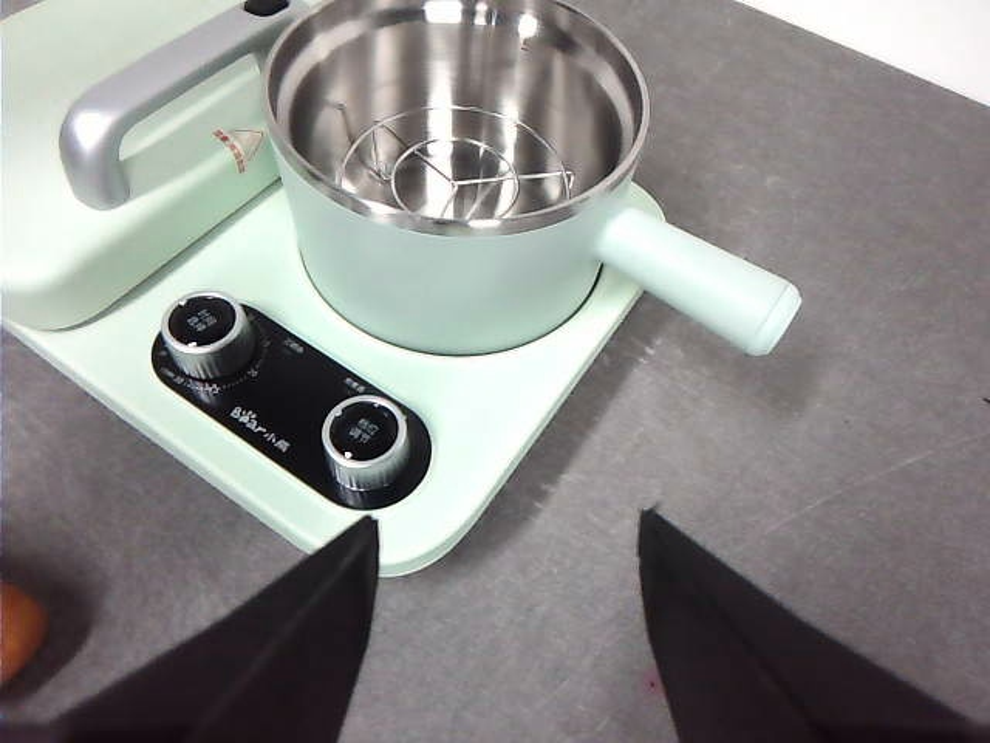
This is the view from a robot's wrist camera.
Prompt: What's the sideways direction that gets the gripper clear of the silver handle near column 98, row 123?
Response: Right

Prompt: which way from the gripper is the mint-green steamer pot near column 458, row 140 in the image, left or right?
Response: Left

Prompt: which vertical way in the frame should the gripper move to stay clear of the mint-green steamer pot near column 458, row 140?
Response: Down

